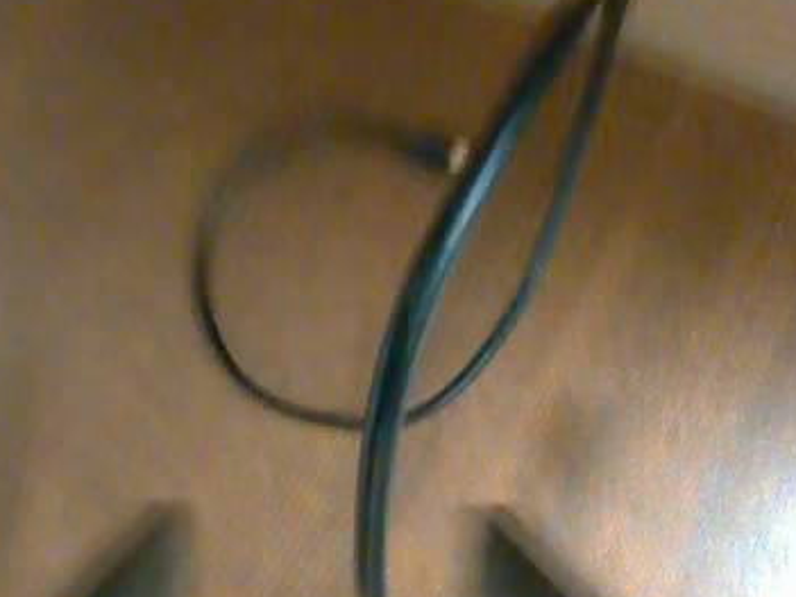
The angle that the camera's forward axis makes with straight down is 17 degrees.
